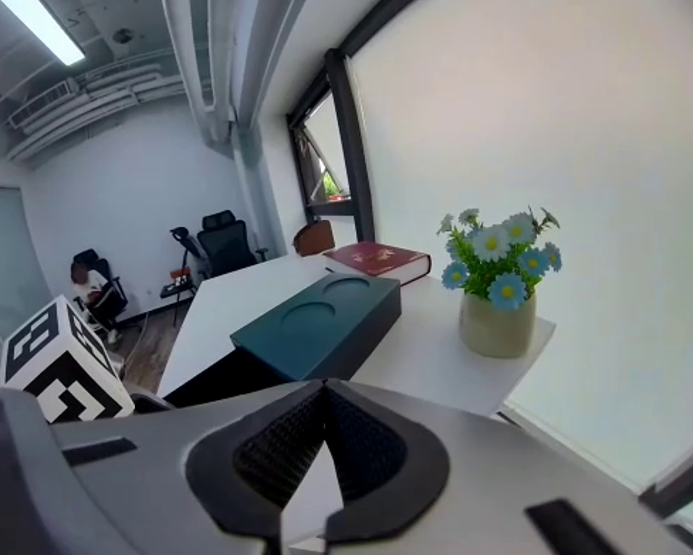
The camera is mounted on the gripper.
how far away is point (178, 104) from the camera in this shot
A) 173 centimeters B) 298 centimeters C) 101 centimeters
A
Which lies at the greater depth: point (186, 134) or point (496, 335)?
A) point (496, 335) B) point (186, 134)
B
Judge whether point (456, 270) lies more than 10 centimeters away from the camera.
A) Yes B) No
A
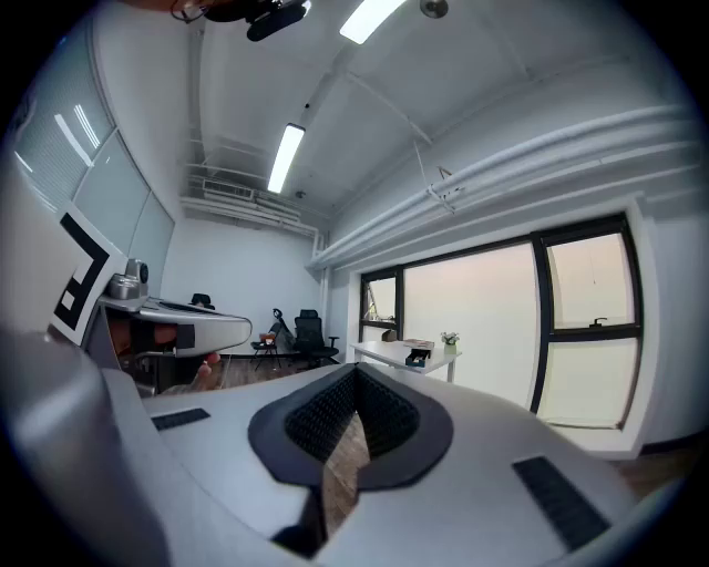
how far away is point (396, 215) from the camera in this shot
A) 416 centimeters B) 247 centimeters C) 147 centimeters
C
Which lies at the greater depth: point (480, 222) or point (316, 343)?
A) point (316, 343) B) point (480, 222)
A
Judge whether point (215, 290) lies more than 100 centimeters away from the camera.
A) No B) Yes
B
